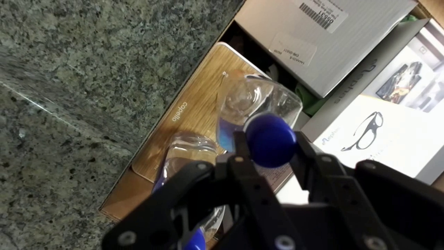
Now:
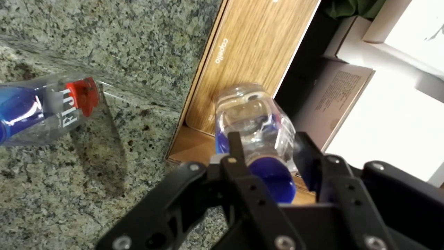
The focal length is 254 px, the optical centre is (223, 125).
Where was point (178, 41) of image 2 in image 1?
[147, 79]
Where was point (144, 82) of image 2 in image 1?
[104, 108]
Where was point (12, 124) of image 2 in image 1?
out of view
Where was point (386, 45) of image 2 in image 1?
[314, 144]
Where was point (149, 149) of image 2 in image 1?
[90, 180]
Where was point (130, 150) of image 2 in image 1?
[70, 177]
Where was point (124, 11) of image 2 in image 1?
[100, 40]
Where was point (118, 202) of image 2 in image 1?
[43, 227]
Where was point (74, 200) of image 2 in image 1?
out of view
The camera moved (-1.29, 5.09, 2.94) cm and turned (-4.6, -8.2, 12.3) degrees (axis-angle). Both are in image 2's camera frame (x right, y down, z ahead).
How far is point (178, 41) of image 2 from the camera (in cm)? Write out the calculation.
Match in image 1: (147, 79)
Lens distortion: small
With the camera's turn undone = (147, 79) rotated by (4.6, 8.2, -12.3) degrees = (174, 73)
Parallax in y = 73 - 41 = 32 px
Pixels from centre = 73 - 125 = -52 px
Depth = (focal length * move down - pixels from centre * move ahead) / parallax = (254 * 5.09 - (-52) * 2.94) / 32 = (1292.86 - (-152.88)) / 32 = 1445.74 / 32 = 45.2 cm
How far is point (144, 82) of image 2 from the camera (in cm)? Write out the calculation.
Match in image 1: (104, 108)
Lens distortion: small
With the camera's turn undone = (104, 108) rotated by (4.6, 8.2, -12.3) degrees = (142, 110)
Parallax in y = 110 - 82 = 28 px
Pixels from centre = 110 - 125 = -15 px
Depth = (focal length * move down - pixels from centre * move ahead) / parallax = (254 * 5.09 - (-15) * 2.94) / 28 = (1292.86 - (-44.1)) / 28 = 1336.96 / 28 = 47.7 cm
